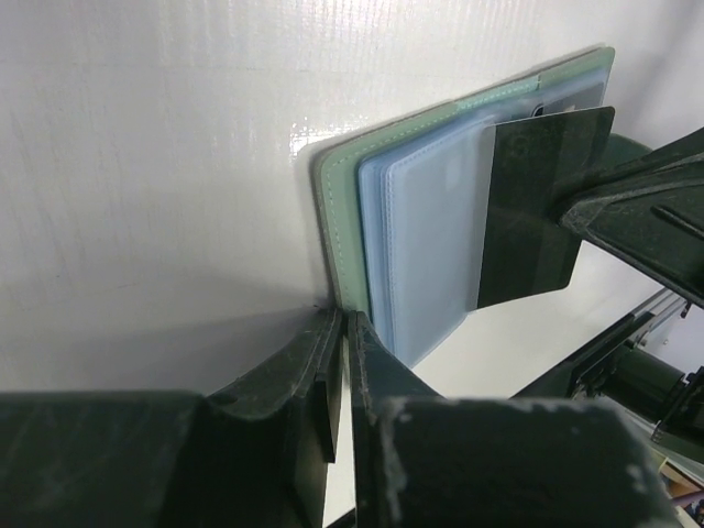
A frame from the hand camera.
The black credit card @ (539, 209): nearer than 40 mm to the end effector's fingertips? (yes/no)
no

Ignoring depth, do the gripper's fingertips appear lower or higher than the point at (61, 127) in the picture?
lower

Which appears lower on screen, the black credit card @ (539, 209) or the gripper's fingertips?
the gripper's fingertips

